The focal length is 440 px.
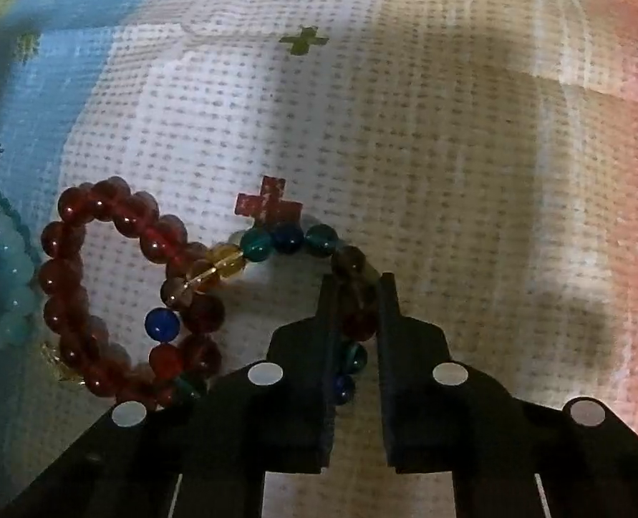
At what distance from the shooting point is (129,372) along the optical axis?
125 mm

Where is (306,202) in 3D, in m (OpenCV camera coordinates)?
(-0.004, -0.016, 0.127)

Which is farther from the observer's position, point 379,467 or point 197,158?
point 197,158

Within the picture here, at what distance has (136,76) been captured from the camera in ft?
0.478

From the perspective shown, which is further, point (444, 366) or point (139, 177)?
point (139, 177)

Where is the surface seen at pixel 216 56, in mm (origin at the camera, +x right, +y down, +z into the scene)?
(-38, -70, 141)

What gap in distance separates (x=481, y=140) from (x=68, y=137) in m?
0.149

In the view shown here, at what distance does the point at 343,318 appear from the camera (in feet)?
0.373

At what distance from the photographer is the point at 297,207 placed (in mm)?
127

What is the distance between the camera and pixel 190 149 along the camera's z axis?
136 mm

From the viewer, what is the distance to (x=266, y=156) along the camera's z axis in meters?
0.131

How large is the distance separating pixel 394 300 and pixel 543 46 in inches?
4.11

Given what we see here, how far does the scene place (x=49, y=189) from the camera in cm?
14.3

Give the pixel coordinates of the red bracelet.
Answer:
[79,292]

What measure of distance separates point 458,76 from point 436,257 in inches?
2.36

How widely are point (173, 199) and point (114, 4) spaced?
4.28 inches

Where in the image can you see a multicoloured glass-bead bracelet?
(287,241)

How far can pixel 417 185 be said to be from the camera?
0.123 m

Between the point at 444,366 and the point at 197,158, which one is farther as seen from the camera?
the point at 197,158
